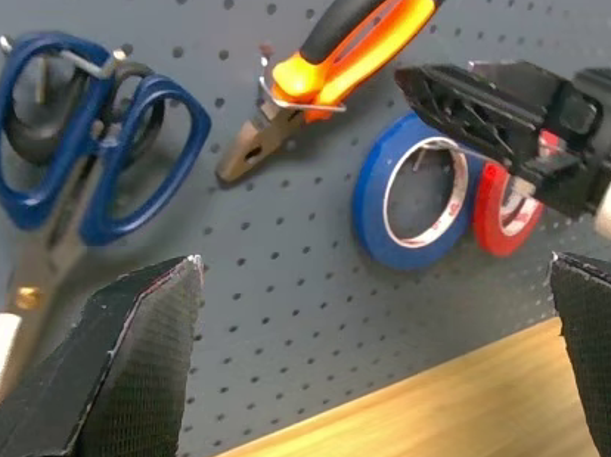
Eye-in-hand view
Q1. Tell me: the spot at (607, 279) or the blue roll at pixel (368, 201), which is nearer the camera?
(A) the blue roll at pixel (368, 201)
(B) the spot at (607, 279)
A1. (B) the spot at (607, 279)

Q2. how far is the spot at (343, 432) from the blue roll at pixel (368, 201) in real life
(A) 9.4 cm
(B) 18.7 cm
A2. (B) 18.7 cm

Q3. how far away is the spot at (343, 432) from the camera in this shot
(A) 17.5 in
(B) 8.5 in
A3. (A) 17.5 in

